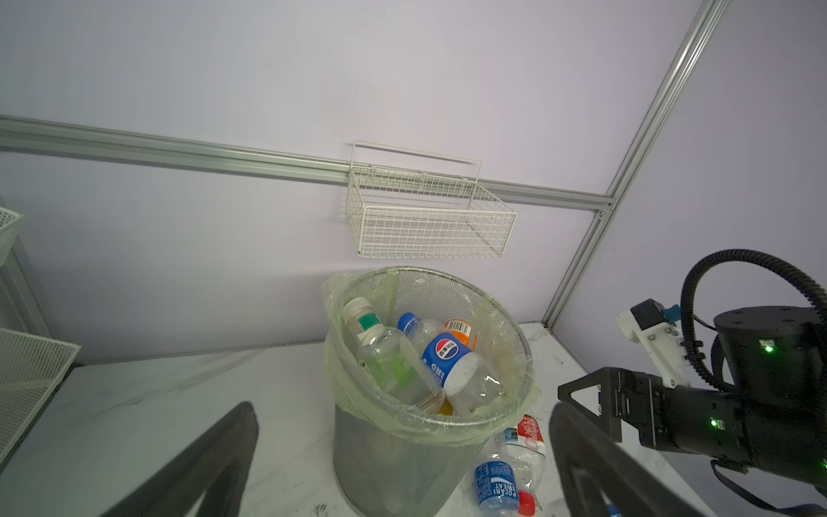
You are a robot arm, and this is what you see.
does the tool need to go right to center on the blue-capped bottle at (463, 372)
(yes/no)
Yes
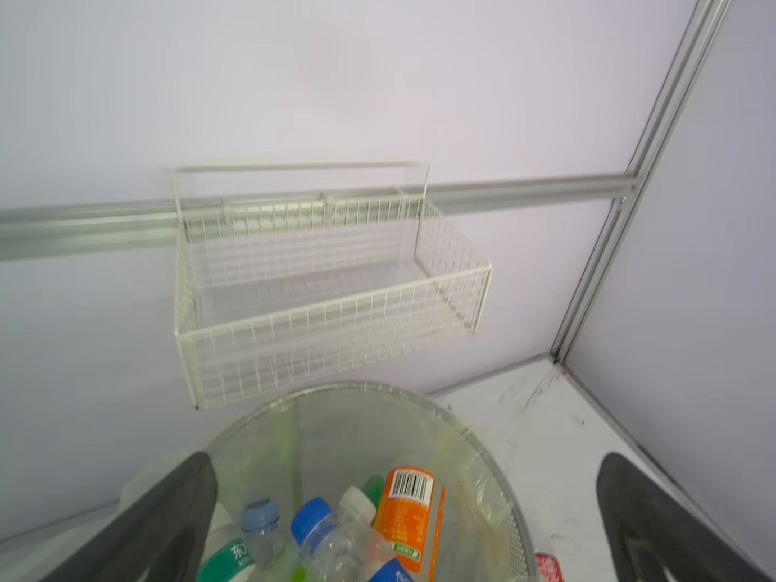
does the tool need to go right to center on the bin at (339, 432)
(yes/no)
No
